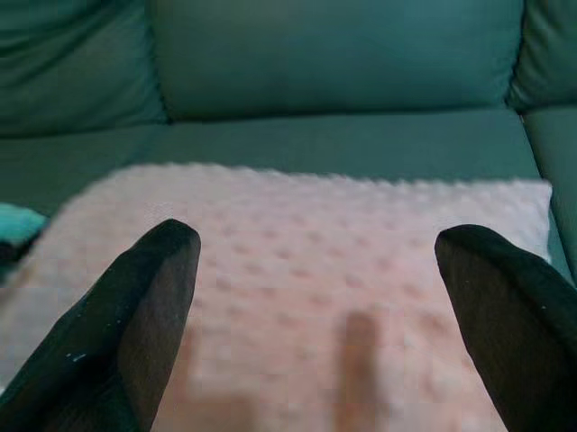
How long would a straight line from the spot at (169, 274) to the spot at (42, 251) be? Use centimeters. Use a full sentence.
The spot at (42, 251) lies at a distance from the spot at (169, 274) of about 23.3 cm.

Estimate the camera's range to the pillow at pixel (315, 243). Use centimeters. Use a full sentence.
The depth of the pillow at pixel (315, 243) is 21.7 cm.

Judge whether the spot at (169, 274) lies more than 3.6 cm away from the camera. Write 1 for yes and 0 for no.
1

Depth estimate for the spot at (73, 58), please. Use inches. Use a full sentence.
The z-distance from the camera to the spot at (73, 58) is 24.1 in.

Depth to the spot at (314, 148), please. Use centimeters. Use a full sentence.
Along the camera's viewing axis, the spot at (314, 148) is 45.4 cm out.

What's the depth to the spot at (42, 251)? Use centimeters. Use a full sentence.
In camera coordinates, the spot at (42, 251) has a depth of 25.8 cm.

